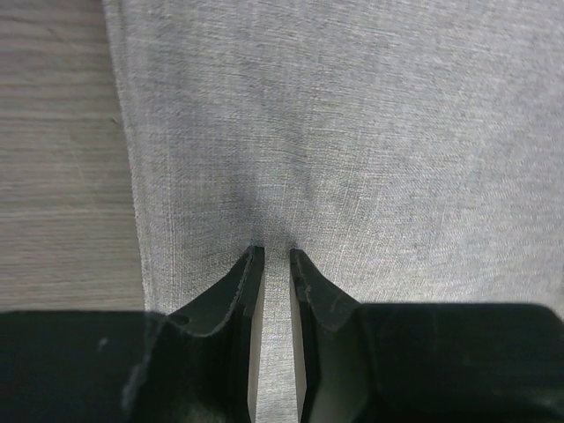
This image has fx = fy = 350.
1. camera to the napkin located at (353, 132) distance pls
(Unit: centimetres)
13.6 centimetres
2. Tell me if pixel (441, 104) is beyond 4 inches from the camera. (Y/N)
Y
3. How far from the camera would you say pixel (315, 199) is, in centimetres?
14.6 centimetres
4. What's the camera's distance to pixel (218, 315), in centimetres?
7.7 centimetres
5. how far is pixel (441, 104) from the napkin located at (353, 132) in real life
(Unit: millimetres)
38 millimetres
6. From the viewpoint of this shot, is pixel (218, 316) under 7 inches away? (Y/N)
Y
